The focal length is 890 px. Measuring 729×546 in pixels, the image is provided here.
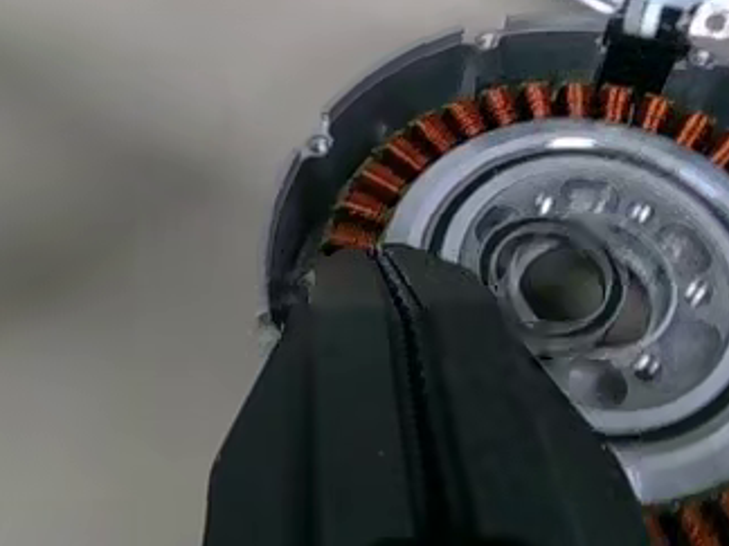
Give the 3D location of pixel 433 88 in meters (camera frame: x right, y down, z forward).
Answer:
(0.011, -0.030, 0.145)

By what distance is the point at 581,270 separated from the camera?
0.433 ft

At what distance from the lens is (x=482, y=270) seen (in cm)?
13.0

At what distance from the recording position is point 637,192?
0.448 feet

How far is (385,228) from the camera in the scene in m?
0.135

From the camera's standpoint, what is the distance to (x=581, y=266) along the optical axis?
132 millimetres

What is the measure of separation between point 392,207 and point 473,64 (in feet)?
0.096

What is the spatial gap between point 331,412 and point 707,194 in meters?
0.090

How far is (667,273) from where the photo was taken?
0.429ft

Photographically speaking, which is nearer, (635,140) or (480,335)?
(480,335)

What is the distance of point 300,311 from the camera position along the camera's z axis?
0.264 ft

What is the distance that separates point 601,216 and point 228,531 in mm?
89

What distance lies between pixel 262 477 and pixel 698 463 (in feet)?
0.242

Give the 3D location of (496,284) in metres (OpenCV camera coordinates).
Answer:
(0.018, 0.001, 0.129)

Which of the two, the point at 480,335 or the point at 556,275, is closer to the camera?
the point at 480,335

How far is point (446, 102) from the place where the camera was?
0.483 ft

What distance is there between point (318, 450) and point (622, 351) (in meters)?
0.072

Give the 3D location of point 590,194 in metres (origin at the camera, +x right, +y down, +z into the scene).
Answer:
(0.033, -0.012, 0.136)

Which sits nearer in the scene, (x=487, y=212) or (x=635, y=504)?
(x=635, y=504)

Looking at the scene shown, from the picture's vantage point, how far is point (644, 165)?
13.9 centimetres

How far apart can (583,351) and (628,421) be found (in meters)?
0.011
